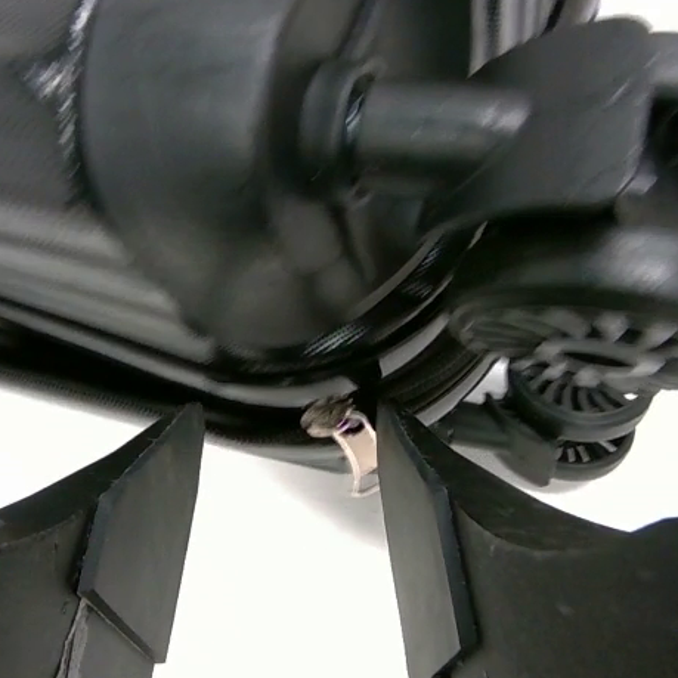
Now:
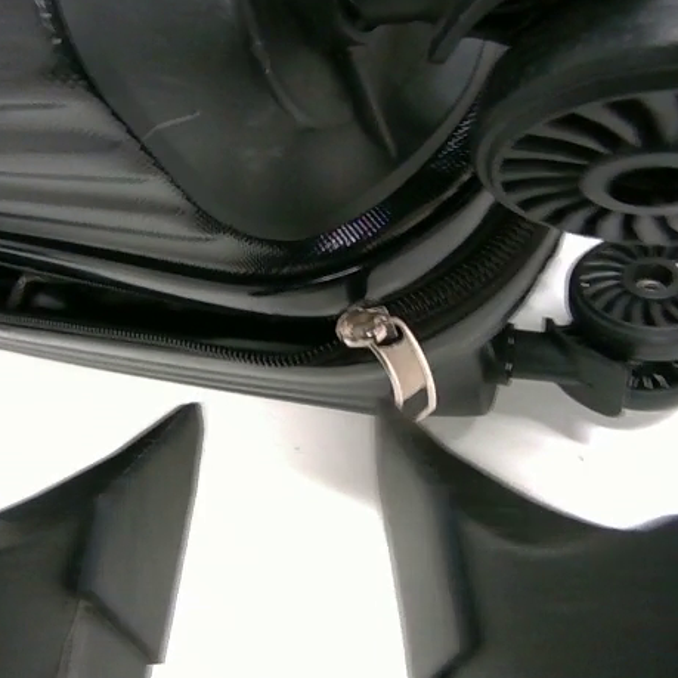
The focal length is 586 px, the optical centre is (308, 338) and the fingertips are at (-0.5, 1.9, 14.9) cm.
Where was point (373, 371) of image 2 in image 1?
[334, 451]
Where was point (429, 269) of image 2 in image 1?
[393, 371]
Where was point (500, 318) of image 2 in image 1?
[447, 408]
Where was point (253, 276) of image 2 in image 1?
[231, 370]
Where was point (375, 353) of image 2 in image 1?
[337, 440]
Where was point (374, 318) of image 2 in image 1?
[339, 413]
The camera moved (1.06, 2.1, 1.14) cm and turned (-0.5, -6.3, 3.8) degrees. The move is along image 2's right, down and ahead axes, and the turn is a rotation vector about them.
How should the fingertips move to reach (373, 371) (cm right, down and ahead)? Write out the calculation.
In image 1: (334, 451)
Lens distortion: small
Corrected for the turn = (334, 451) rotated by (0.5, 6.3, -3.8) degrees = (406, 443)
Parallax in y = 443 − 371 = 72 px
Pixels from centre = 443 − 338 = 105 px
Depth = (focal length × move down − pixels from centre × move ahead) ÷ parallax = (586 × 2.1 − 105 × 1.14) ÷ 72 = (1230.6 − 119.7) ÷ 72 = 1110.9 ÷ 72 = 15.4 cm
Right of the camera = (x − centre x) × depth ÷ focal length = (373 − 308) × 15.4 ÷ 586 = 1.7 cm
Down from the camera = (y − centre y) × depth ÷ focal length = (371 − 338) × 15.4 ÷ 586 = 0.9 cm
From the fingertips = (right, down, depth) − fingertips = (1.7, 0.9, 15.4) − (-0.5, 1.9, 14.9) = (2.2, -1.0, 0.5) cm
Between the fingers? maybe
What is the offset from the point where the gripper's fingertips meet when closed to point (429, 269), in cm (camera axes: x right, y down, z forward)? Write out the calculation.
In image 1: (393, 371)
Lens distortion: small
Corrected for the turn = (393, 371) rotated by (0.5, 6.3, -3.8) degrees = (462, 359)
Parallax in y = 359 − 269 = 90 px
Pixels from centre = 359 − 338 = 21 px
Depth = (focal length × move down − pixels from centre × move ahead) ÷ parallax = (586 × 2.1 − 21 × 1.14) ÷ 90 = (1230.6 − 23.94) ÷ 90 = 1206.66 ÷ 90 = 13.4 cm
Right of the camera = (x − centre x) × depth ÷ focal length = (429 − 308) × 13.4 ÷ 586 = 2.8 cm
Down from the camera = (y − centre y) × depth ÷ focal length = (269 − 338) × 13.4 ÷ 586 = -1.6 cm
From the fingertips = (right, down, depth) − fingertips = (2.8, -1.6, 13.4) − (-0.5, 1.9, 14.9) = (3.3, -3.5, -1.5) cm
Between the fingers? no
